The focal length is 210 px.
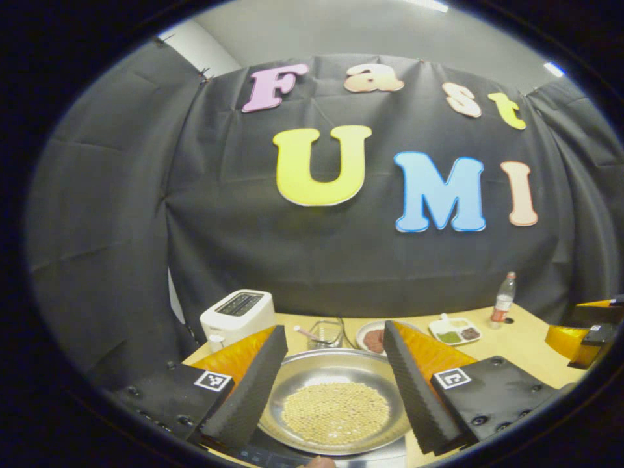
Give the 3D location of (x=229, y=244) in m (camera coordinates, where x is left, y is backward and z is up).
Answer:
(0.311, -0.734, -0.044)

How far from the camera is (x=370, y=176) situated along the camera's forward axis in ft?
2.14

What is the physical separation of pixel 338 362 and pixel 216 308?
33.3cm

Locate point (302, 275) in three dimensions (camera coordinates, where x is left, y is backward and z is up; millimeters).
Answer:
(35, -721, -168)

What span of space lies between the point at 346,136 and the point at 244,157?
0.39 m

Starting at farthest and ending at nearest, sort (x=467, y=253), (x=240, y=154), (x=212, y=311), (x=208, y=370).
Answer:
(x=240, y=154) → (x=467, y=253) → (x=212, y=311) → (x=208, y=370)

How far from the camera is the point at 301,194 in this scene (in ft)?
2.25

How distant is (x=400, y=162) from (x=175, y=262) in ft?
3.29

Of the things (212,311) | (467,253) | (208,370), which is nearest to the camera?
(208,370)

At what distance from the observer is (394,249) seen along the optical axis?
26.03 inches

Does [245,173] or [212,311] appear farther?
[245,173]

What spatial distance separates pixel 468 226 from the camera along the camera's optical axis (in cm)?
60.3

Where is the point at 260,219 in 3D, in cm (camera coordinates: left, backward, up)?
(18.2, -71.2, 5.8)

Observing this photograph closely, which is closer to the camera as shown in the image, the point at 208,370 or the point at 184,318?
the point at 208,370

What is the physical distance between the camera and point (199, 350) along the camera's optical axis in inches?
19.13

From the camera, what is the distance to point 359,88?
0.66m

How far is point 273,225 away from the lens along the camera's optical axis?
708 millimetres

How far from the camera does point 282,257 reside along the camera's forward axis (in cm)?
71.9

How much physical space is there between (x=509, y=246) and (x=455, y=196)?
353mm

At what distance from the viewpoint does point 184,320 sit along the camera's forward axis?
784mm

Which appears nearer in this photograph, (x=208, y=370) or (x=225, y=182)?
(x=208, y=370)

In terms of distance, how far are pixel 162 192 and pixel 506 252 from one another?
1.47m

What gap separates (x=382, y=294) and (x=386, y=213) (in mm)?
327
